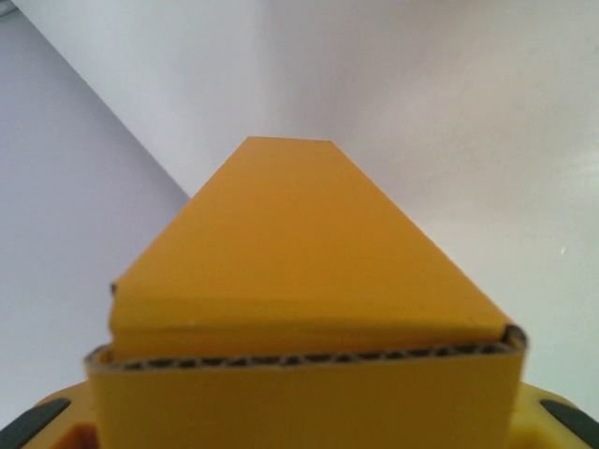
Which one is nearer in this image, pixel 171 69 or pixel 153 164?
pixel 171 69

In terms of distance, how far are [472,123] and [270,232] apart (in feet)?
0.409

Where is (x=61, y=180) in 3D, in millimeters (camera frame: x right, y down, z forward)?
(-402, -73, 606)

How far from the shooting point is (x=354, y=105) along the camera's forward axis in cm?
20.1

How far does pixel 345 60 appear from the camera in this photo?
0.182 meters

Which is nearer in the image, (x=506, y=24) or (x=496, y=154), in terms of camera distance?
(x=506, y=24)

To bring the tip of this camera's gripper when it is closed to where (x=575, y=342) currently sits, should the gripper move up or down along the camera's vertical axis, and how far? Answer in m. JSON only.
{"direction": "down", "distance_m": 0.034}

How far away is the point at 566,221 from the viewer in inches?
6.17

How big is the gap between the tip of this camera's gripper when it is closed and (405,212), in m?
0.167

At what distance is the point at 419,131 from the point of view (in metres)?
0.180

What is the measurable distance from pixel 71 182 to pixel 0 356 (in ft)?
0.930

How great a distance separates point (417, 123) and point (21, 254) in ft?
2.090

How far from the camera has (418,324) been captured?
49 millimetres

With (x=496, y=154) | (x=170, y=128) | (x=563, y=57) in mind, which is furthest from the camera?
(x=170, y=128)

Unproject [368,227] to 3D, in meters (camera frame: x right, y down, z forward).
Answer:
(0.014, 0.001, 0.077)

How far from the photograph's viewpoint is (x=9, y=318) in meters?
0.552

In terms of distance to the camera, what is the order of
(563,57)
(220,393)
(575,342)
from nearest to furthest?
(220,393), (563,57), (575,342)

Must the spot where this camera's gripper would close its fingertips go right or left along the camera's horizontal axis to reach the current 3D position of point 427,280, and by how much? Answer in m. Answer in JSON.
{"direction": "right", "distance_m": 0.019}

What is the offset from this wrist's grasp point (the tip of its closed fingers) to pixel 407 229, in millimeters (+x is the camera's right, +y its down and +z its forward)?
(22, -34, -16)

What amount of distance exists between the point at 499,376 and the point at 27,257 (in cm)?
69.4

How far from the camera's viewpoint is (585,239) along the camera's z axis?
15.6cm

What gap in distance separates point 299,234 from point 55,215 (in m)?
0.662

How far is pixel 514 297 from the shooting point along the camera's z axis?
22.1 cm

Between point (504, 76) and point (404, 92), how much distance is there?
0.046 m

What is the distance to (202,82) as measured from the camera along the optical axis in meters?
0.319

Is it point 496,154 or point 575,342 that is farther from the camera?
point 575,342

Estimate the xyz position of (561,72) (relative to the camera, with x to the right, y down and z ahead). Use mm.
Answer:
(85, -50, 118)
